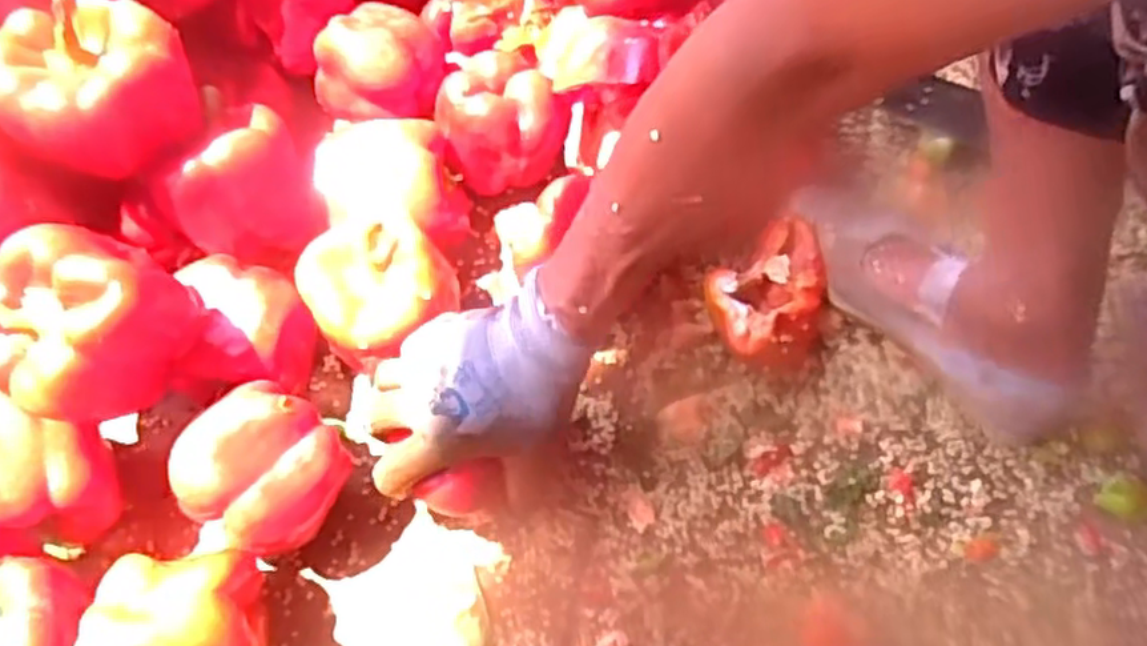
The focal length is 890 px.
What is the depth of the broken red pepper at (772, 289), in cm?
64.2
